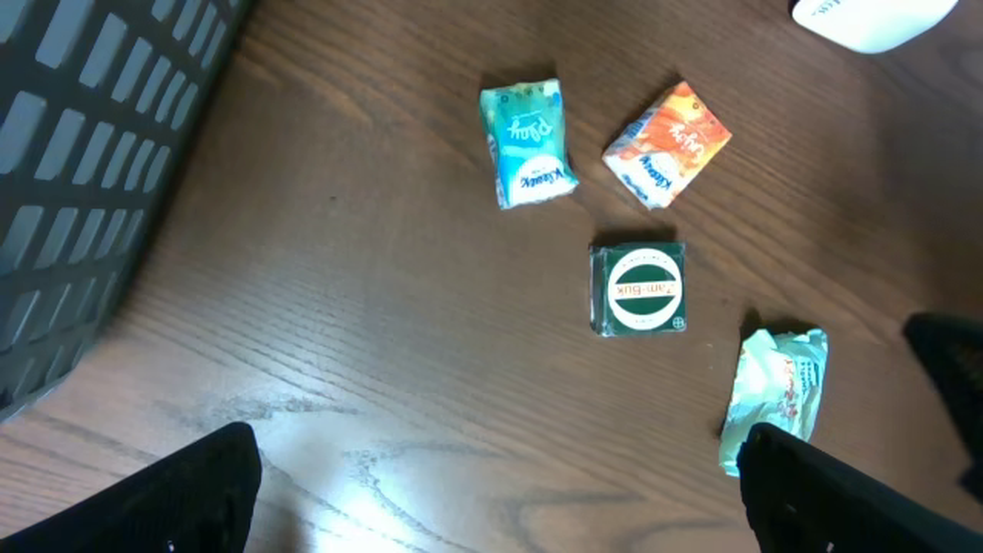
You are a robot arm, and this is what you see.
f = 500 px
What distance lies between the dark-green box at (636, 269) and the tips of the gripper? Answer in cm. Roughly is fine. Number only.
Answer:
27
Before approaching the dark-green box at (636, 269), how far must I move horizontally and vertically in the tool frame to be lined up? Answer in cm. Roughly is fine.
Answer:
10 to the right, 7 down
